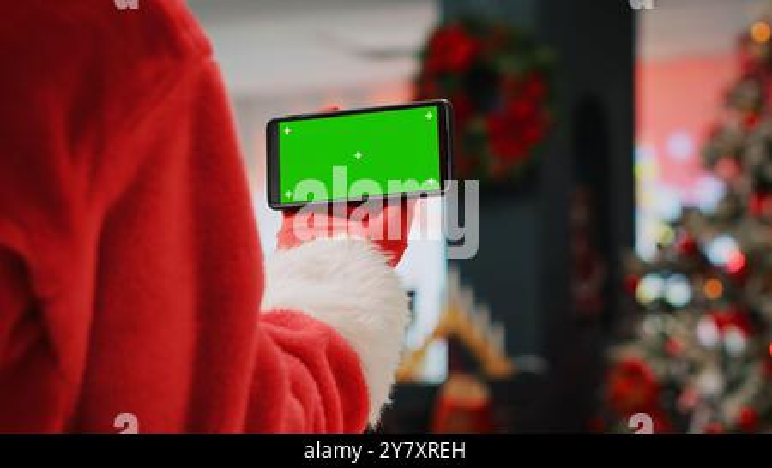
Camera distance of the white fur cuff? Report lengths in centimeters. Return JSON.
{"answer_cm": 153}
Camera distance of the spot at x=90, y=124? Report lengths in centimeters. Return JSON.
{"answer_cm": 126}
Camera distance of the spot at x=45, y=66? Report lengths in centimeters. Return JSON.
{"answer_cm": 127}
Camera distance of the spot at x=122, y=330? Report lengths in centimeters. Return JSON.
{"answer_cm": 131}
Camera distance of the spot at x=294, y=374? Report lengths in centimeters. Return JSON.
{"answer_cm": 145}
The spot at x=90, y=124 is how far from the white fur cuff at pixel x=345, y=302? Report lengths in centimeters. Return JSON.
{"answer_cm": 34}
